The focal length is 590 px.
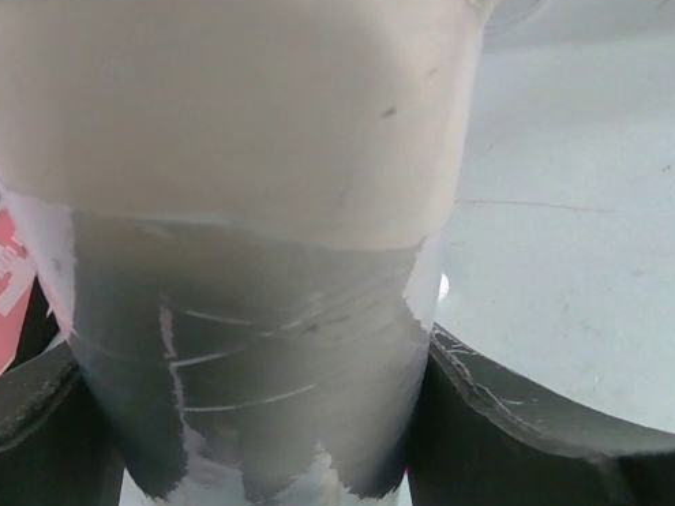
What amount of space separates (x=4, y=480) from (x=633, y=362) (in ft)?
1.092

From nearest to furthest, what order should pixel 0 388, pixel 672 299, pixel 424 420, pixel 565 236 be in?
pixel 0 388 < pixel 424 420 < pixel 672 299 < pixel 565 236

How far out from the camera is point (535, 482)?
0.071m

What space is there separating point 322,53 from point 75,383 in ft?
0.219

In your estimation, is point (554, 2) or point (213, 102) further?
point (554, 2)

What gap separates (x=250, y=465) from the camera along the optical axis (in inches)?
3.66

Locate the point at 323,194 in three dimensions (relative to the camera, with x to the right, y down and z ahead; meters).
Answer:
(-0.002, -0.007, 0.068)

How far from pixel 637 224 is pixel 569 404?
303 mm

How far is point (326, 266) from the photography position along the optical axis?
7.4 cm

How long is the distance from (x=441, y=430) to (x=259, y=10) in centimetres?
8.0

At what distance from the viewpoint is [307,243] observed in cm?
7.1

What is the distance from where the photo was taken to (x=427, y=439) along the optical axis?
115 mm

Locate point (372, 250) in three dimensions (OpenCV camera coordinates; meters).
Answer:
(0.004, 0.000, 0.076)

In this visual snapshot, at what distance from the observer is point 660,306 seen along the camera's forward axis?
33.7 cm

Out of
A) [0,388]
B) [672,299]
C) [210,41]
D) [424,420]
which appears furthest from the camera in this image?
[672,299]

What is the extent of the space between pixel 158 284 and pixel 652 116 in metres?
0.380

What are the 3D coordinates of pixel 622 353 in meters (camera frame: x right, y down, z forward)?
(0.154, 0.055, 0.336)

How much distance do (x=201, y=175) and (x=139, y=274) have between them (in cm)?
1.6

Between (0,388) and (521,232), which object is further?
(521,232)

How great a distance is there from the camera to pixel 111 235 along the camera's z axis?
6.6cm

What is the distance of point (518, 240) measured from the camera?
379 millimetres

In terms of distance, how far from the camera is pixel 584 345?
34.4cm

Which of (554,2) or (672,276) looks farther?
(554,2)
